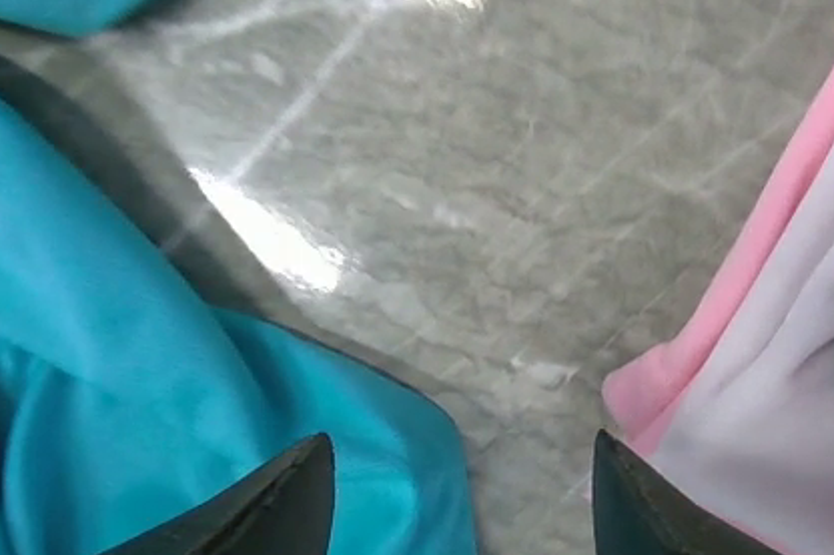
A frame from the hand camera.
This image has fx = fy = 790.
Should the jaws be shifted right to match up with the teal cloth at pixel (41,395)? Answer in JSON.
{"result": false}
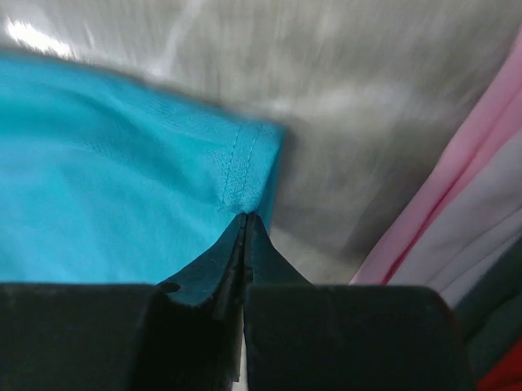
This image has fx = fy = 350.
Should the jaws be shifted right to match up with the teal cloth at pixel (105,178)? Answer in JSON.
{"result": false}
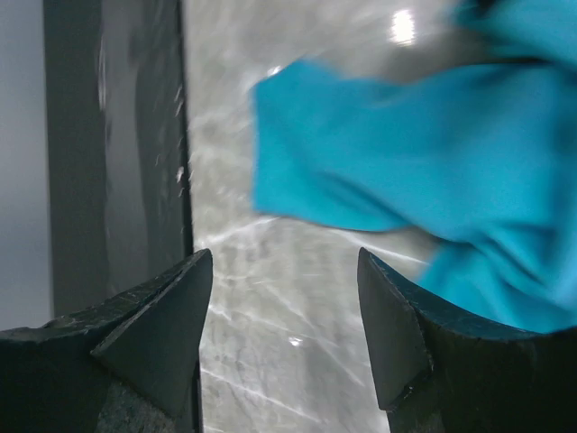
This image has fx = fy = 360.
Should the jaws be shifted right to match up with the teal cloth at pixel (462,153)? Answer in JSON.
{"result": true}
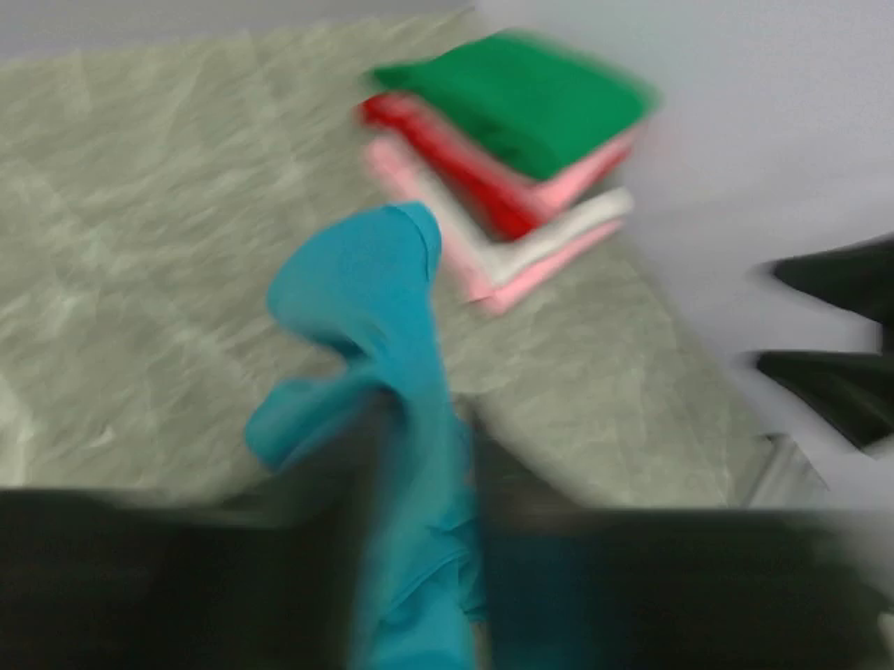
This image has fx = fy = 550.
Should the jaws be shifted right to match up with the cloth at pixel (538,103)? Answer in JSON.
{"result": true}
